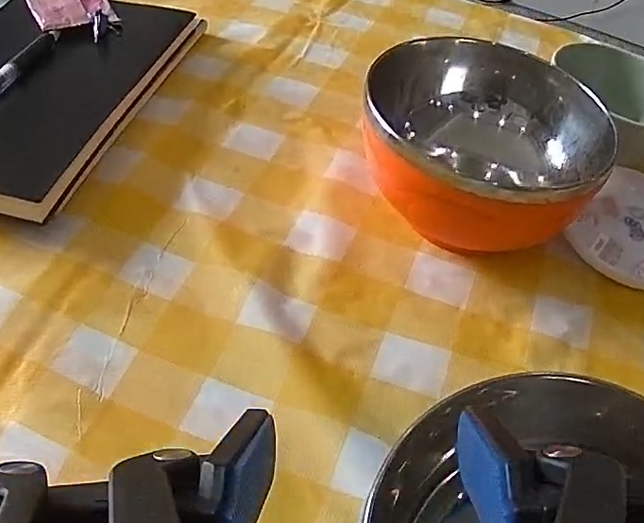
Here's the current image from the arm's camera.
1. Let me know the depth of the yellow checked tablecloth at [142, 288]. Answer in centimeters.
The camera is 31.5cm from the yellow checked tablecloth at [142, 288].
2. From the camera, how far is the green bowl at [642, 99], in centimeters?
42.7cm from the camera.
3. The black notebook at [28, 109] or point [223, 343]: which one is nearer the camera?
Point [223, 343].
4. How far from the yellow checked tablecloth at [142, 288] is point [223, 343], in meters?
Roughly 0.048m.
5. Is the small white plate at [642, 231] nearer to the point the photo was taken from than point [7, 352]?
no
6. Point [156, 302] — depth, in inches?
I'd estimate 12.2in.
